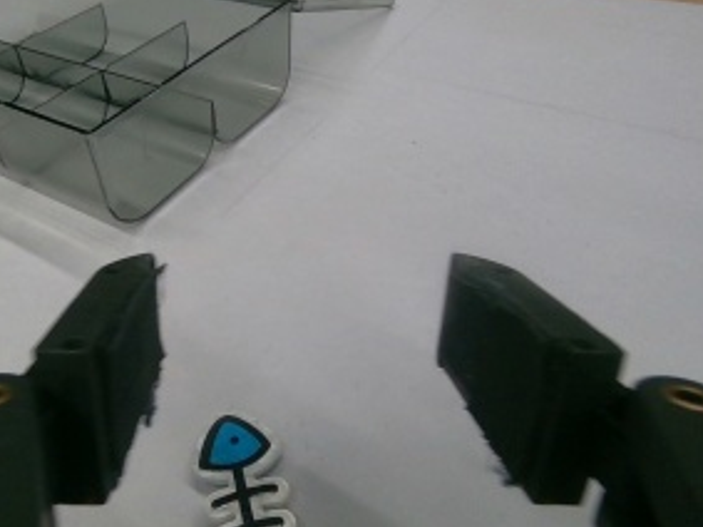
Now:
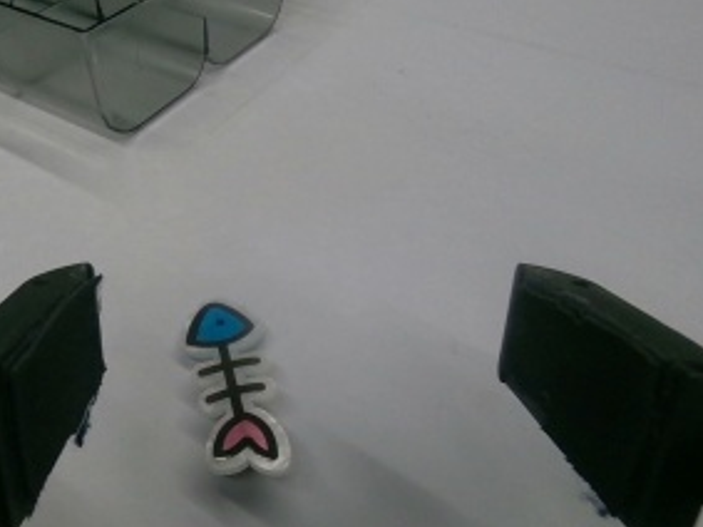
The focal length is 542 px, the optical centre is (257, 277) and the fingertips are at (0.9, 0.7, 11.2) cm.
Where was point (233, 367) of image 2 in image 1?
[249, 495]
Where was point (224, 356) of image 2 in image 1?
[240, 484]
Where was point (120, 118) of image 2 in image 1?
[129, 205]
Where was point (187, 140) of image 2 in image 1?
[197, 226]
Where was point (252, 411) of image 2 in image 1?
out of view
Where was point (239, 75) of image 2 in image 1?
[249, 152]
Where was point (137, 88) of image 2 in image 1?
[145, 173]
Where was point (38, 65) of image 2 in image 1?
[45, 154]
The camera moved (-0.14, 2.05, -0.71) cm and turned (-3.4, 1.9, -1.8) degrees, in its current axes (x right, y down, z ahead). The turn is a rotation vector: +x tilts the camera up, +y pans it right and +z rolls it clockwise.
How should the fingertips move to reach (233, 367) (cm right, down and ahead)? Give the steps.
Match in image 1: (249, 495)
Lens distortion: small
Without the rotation = (249, 495) rotated by (3.4, -1.9, 1.8) degrees = (225, 458)
Parallax in y = 458 − 367 = 91 px
Pixels from centre = 458 − 277 = 181 px
Depth = (focal length × move down − pixels from centre × move ahead) / parallax = (542 × 2.05 − 181 × (-0.71)) / 91 = (1111.1 − (-128.51)) / 91 = 1239.61 / 91 = 13.6 cm
Right of the camera = (x − centre x) × depth / focal length = (233 − 257) × 13.6 / 542 = -0.6 cm
Down from the camera = (y − centre y) × depth / focal length = (367 − 277) × 13.6 / 542 = 2.3 cm
Offset = (right, down, depth) − fingertips = (-0.6, 2.3, 13.6) − (0.9, 0.7, 11.2) = (-1.5, 1.6, 2.4) cm
If I closed now, would that point be between the fingertips? no
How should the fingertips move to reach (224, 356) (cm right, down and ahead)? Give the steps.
Match in image 1: (240, 484)
Lens distortion: small
Without the rotation = (240, 484) rotated by (3.4, -1.9, 1.8) degrees = (217, 447)
Parallax in y = 447 − 356 = 91 px
Pixels from centre = 447 − 277 = 170 px
Depth = (focal length × move down − pixels from centre × move ahead) / parallax = (542 × 2.05 − 170 × (-0.71)) / 91 = (1111.1 − (-120.7)) / 91 = 1231.8 / 91 = 13.5 cm
Right of the camera = (x − centre x) × depth / focal length = (224 − 257) × 13.5 / 542 = -0.8 cm
Down from the camera = (y − centre y) × depth / focal length = (356 − 277) × 13.5 / 542 = 2.0 cm
Offset = (right, down, depth) − fingertips = (-0.8, 2.0, 13.5) − (0.9, 0.7, 11.2) = (-1.7, 1.3, 2.3) cm
If I closed now, would that point be between the fingertips? no
